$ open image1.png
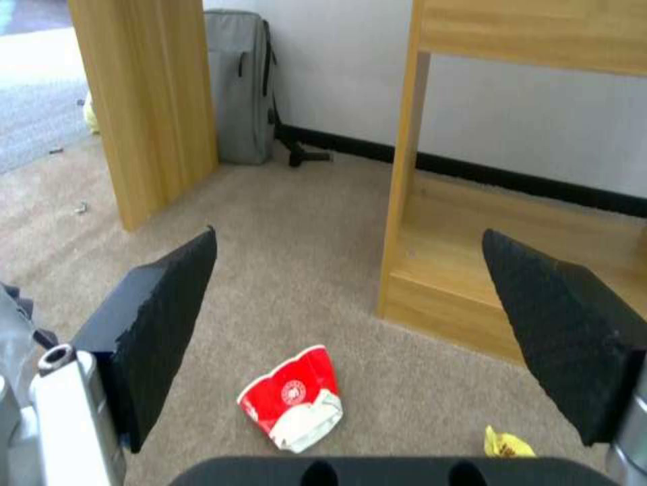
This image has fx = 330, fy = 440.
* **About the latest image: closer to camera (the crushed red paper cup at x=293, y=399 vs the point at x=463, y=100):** The crushed red paper cup at x=293, y=399
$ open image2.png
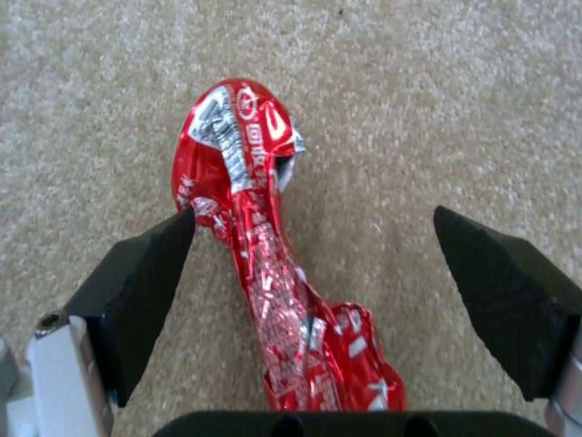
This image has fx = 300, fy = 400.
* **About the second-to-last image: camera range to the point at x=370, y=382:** 58.9 centimeters
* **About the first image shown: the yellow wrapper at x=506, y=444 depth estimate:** 48.7 centimeters
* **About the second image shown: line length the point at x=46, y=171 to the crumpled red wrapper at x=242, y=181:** 14.2 centimeters
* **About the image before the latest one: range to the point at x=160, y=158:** 91.8 centimeters
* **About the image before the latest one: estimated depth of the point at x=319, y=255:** 83.4 centimeters
